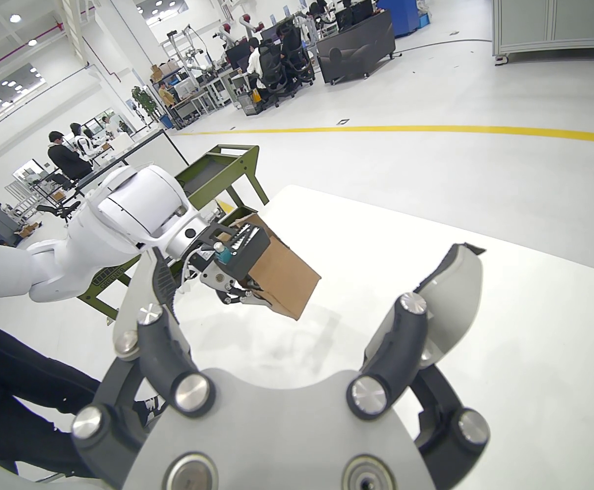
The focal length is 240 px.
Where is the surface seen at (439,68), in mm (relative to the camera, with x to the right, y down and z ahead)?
(1650, -2043, 2543)

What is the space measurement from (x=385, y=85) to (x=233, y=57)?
10.225 feet

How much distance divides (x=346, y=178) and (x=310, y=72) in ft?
11.47

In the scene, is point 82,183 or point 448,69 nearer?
point 82,183

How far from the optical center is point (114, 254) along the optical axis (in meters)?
0.36

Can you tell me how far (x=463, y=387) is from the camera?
33.5 cm

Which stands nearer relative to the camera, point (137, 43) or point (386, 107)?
point (386, 107)

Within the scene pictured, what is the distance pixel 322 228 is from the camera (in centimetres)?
65.7

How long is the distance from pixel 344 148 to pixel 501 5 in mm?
1901

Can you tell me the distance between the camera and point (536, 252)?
0.40 m

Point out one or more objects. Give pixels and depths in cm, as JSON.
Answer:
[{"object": "carton", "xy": [284, 277], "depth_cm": 36.3}]

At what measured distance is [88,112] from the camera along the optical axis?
194.68 inches

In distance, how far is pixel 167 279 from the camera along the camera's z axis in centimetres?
10.3

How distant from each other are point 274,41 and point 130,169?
5218mm

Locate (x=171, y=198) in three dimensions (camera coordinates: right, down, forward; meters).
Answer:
(-0.188, -0.068, 0.332)

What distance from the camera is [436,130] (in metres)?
1.79

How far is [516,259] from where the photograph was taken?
406mm

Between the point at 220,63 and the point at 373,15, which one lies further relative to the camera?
the point at 220,63
